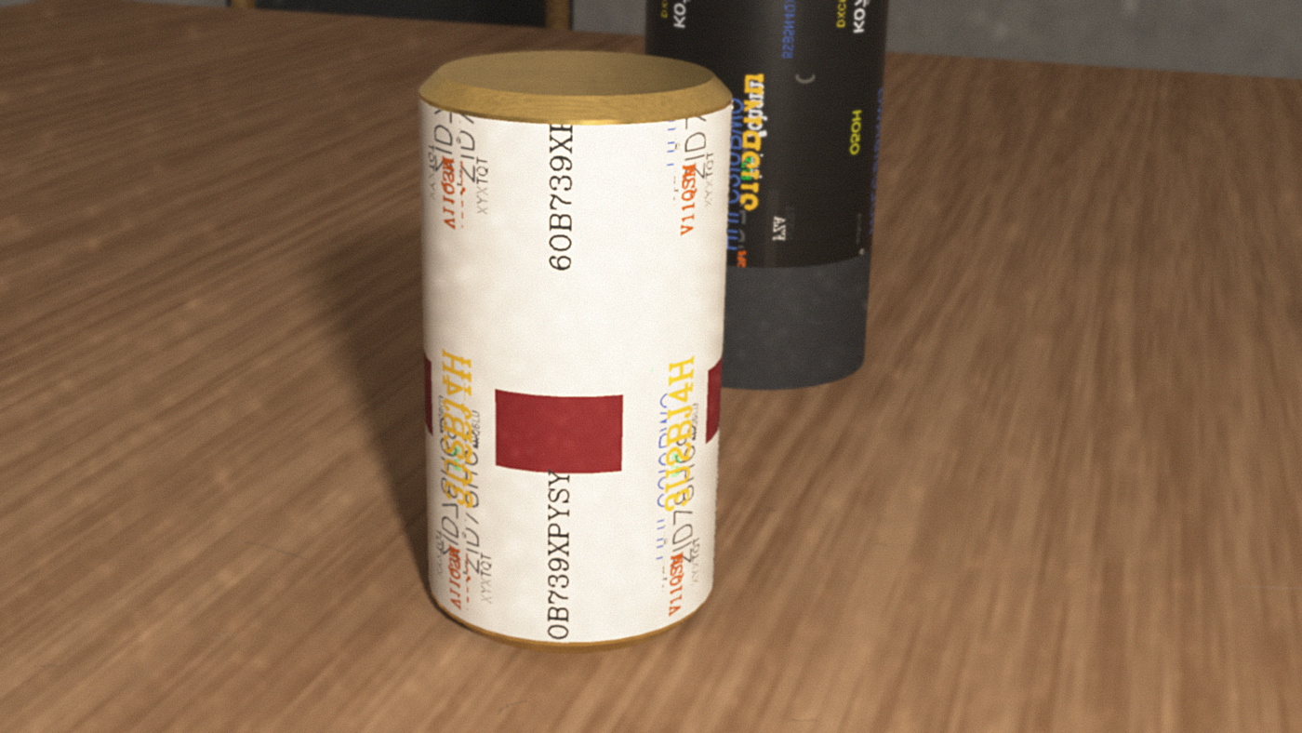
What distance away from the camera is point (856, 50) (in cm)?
50.3

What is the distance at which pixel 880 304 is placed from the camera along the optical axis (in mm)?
619

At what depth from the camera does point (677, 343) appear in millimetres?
347

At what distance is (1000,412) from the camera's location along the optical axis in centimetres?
51.4

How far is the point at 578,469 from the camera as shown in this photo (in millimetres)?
347

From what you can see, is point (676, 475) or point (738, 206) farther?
point (738, 206)

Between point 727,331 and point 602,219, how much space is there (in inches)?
7.75

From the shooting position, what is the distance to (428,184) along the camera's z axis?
34.6 centimetres

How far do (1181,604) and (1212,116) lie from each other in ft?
2.209

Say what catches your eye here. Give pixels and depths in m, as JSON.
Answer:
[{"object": "can", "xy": [573, 342], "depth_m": 0.338}]

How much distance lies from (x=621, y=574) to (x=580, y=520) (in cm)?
1.6

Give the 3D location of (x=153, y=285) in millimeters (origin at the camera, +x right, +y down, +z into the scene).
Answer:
(-184, -30, 621)

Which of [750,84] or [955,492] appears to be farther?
[750,84]

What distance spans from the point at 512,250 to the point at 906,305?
310 millimetres

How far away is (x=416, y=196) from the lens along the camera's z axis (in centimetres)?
76.1

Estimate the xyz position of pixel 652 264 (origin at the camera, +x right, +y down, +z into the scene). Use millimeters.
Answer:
(0, -21, 337)

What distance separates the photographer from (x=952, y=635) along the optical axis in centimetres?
37.7

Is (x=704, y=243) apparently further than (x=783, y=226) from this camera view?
No
